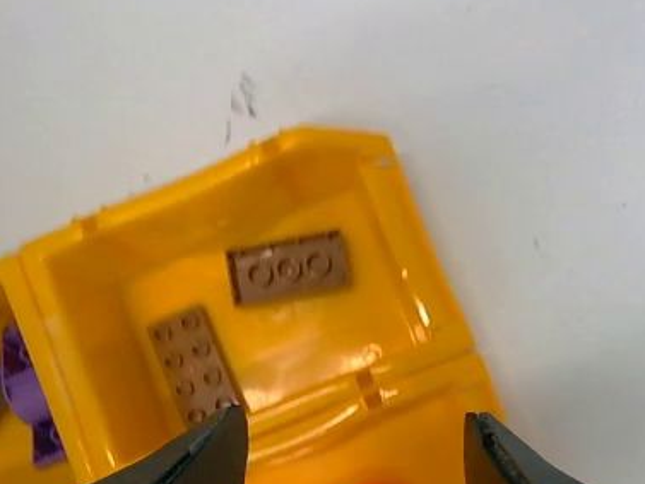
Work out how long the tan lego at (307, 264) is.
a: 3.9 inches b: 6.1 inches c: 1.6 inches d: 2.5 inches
d
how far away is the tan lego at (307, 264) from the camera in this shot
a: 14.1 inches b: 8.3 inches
a
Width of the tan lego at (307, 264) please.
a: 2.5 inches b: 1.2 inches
b
